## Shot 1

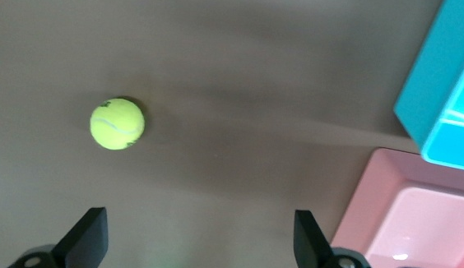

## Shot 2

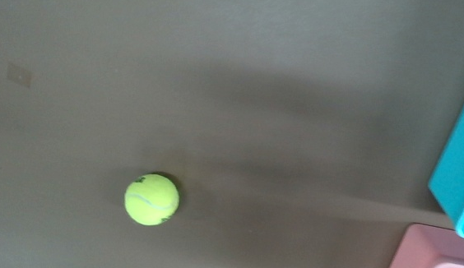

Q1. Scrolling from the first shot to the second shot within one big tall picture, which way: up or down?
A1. up

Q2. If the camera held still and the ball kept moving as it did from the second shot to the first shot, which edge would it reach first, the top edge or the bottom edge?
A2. the top edge

